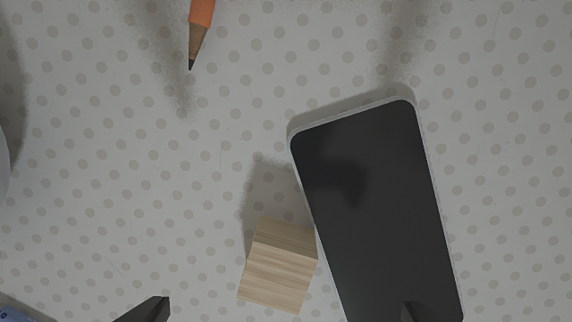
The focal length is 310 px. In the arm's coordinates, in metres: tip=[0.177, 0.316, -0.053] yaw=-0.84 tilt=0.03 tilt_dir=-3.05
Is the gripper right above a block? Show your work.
Block: at (279, 265)
Where the gripper would land: (287, 262)
Gap right in the image: about -0.004 m
Gap up in the image: about -0.002 m
Image right, in the arm's axes = (cos(yaw), sin(yaw)) = (cos(-0.84), sin(-0.84)) = (0.667, -0.745)
Image up, in the arm's axes = (-sin(yaw), cos(yaw)) = (0.745, 0.667)
Move = gap right * image right + gap up * image up = -0.004 * (0.667, -0.745) + (-0.002) * (0.745, 0.667) = (-0.004, 0.002) m
Goal = tip + move = (0.177, 0.316) + (-0.004, 0.002) = (0.173, 0.318) m
Distance to move = sqrt((-0.004)^2 + 0.002^2) = 0.004 m
Lined up (within 0.02 m)? 0.004 < 0.02, so yes
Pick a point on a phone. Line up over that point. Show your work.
Phone: at (376, 211)
Where the gripper would land: (287, 262)
Gap right in the image: about 0.053 m
Gap up in the image: about 0.018 m
Image right, in the arm's axes = (cos(yaw), sin(yaw)) = (cos(-0.84), sin(-0.84)) = (0.667, -0.745)
Image up, in the arm's axes = (-sin(yaw), cos(yaw)) = (0.745, 0.667)
Move = gap right * image right + gap up * image up = 0.053 * (0.667, -0.745) + 0.018 * (0.745, 0.667) = (0.049, -0.027) m
Goal = tip + move = (0.177, 0.316) + (0.049, -0.027) = (0.226, 0.289) m
Distance to move = sqrt(0.049^2 + (-0.027)^2) = 0.056 m
Lined up to begin with (within 0.02 m)? 0.056 >= 0.02, so no
